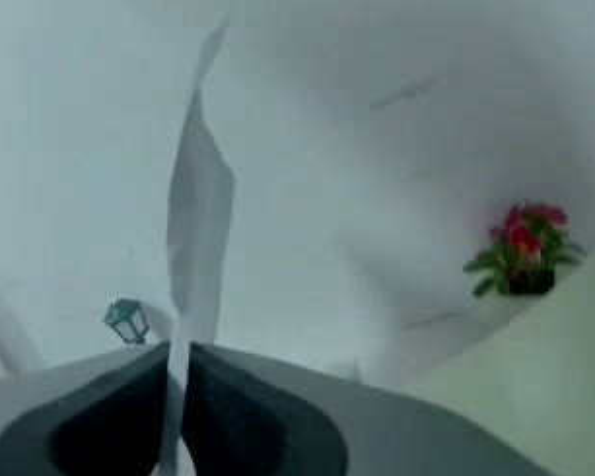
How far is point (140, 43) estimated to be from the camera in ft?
1.081

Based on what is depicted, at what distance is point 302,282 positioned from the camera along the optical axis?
1.447ft

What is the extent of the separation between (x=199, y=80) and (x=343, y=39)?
19.0 cm

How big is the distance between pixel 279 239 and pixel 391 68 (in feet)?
0.846

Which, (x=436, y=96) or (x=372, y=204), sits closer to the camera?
(x=436, y=96)

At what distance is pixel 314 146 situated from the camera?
36.6 cm

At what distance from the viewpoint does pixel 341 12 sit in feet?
0.986

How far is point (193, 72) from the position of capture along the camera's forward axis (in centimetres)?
34.2

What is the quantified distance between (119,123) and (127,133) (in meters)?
0.023

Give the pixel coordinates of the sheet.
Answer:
(197, 183)

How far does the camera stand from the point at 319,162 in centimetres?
37.3

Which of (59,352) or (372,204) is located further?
(59,352)

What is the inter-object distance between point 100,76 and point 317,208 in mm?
400

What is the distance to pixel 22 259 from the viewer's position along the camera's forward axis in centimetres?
55.3

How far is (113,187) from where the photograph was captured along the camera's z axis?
42.8 cm

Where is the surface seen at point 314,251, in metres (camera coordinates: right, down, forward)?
(0.023, 0.019, 0.420)

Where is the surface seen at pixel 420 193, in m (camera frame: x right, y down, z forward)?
(0.152, -0.051, 0.372)

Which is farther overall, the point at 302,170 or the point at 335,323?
the point at 335,323
